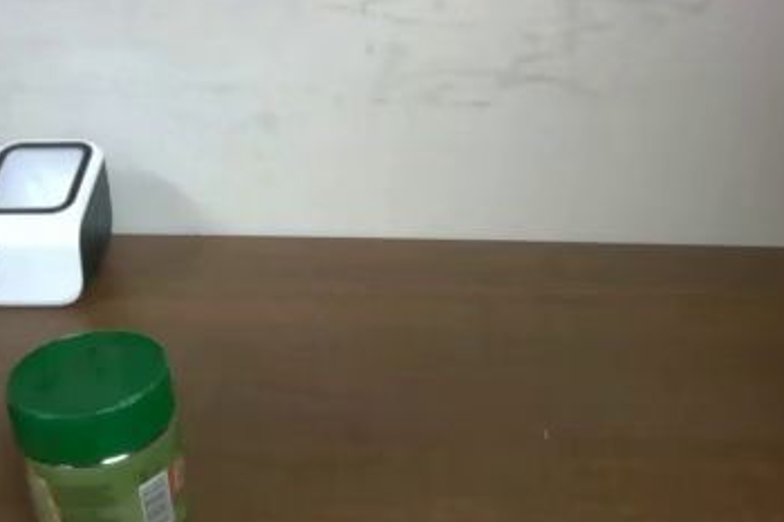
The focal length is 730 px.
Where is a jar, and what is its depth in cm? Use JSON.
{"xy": [90, 386], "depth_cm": 28.9}
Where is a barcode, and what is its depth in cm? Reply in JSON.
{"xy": [155, 491], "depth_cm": 30.4}
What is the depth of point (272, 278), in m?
0.562
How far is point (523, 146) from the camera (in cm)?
57.7
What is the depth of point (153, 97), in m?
0.586
